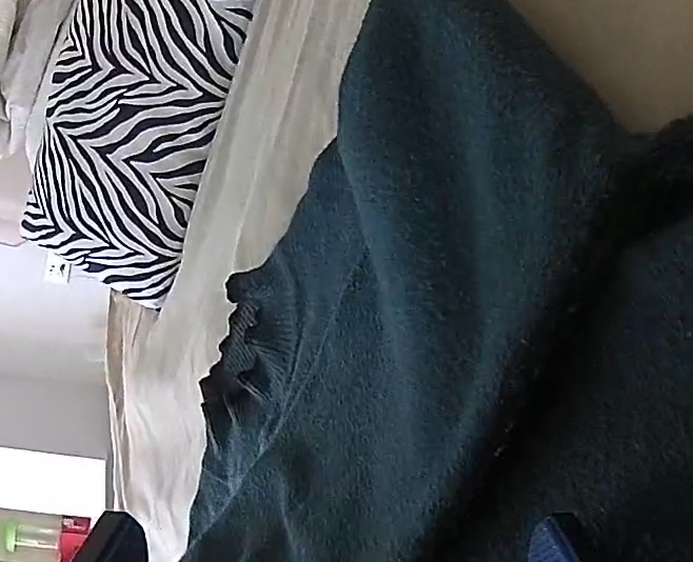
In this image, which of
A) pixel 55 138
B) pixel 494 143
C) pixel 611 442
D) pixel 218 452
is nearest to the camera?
pixel 611 442

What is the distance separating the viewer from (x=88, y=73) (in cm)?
74.5

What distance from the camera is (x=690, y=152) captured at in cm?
11.6

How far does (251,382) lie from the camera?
36.8cm

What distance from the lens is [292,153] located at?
391 millimetres

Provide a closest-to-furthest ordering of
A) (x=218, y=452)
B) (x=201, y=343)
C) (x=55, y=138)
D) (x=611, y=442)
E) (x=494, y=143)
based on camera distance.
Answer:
(x=611, y=442), (x=494, y=143), (x=218, y=452), (x=201, y=343), (x=55, y=138)

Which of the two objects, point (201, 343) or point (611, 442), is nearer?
point (611, 442)

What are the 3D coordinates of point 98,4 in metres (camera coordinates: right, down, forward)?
(-0.303, -0.351, 0.721)

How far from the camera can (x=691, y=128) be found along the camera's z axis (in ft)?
0.376

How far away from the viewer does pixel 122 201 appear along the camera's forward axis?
78.6 cm

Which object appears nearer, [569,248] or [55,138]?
[569,248]

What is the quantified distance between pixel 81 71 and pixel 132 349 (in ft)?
1.546

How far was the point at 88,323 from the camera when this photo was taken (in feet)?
7.996

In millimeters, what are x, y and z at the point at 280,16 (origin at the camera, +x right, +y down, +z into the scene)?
(-52, -217, 501)

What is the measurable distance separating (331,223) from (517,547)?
17.9 centimetres

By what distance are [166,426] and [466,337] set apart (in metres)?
0.529

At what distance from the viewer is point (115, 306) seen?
5.072 ft

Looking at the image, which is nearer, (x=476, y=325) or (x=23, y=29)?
(x=476, y=325)

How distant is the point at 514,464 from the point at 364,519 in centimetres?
6.8

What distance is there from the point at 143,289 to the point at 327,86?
594 mm

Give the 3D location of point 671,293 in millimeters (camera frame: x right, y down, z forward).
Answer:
(67, 1, 123)

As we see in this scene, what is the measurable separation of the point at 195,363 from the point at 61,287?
6.560 ft

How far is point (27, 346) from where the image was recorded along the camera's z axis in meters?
2.439
